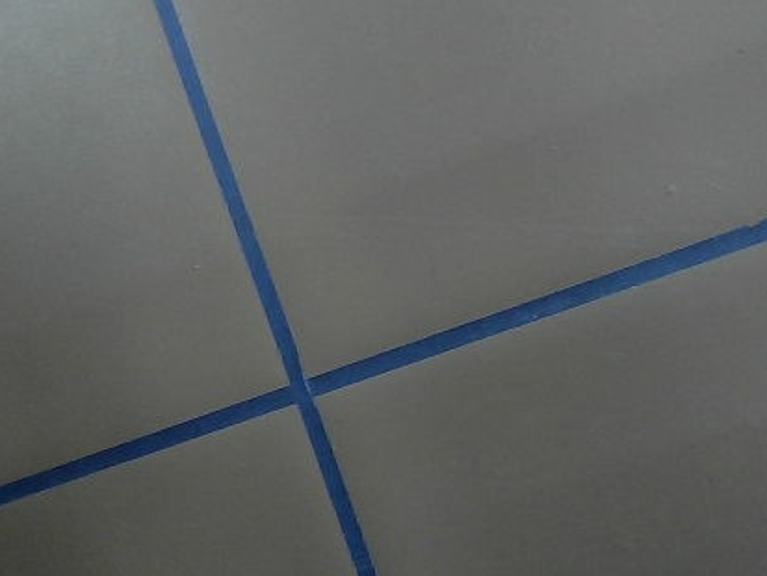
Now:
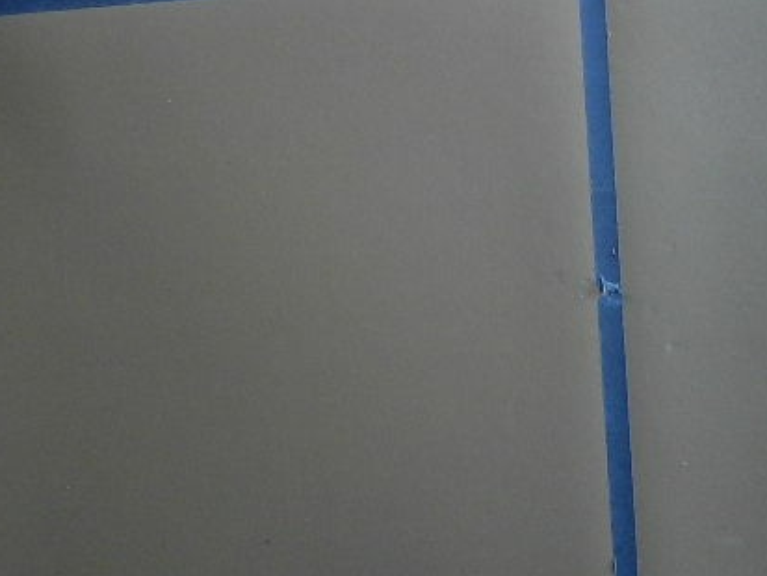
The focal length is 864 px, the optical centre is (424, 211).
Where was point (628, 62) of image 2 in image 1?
[354, 466]
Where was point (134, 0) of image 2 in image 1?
[11, 502]
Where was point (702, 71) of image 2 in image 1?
[410, 460]
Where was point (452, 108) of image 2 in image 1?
[238, 530]
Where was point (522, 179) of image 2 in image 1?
[303, 573]
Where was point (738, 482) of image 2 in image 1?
out of view
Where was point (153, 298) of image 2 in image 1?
out of view
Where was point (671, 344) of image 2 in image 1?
out of view
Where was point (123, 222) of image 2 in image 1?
out of view
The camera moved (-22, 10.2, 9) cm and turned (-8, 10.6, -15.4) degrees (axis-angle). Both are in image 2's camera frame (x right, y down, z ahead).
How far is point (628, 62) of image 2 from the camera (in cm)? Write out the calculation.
In image 1: (354, 466)
Lens distortion: small
With the camera's turn undone = (354, 466) rotated by (8, -10.6, 15.4) degrees = (144, 298)
Disparity in x = 144 − 628 = -484 px
Pixels from centre = 144 − 424 = -280 px
Depth = (focal length × move right − pixels from centre × move ahead) ÷ disparity = (864 × (-22) − (-280) × 9) ÷ (-484) = (-19008 − (-2520)) ÷ (-484) = -16488 ÷ (-484) = 34.1 cm
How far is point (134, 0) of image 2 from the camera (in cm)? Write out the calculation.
In image 1: (11, 502)
Lens distortion: small
With the camera's turn undone = (11, 502) rotated by (8, -10.6, 15.4) degrees = (-244, 249)
Disparity in x = -244 − 134 = -378 px
Pixels from centre = -244 − 424 = -668 px
Depth = (focal length × move right − pixels from centre × move ahead) ÷ disparity = (864 × (-22) − (-668) × 9) ÷ (-378) = (-19008 − (-6012)) ÷ (-378) = -12996 ÷ (-378) = 34.4 cm
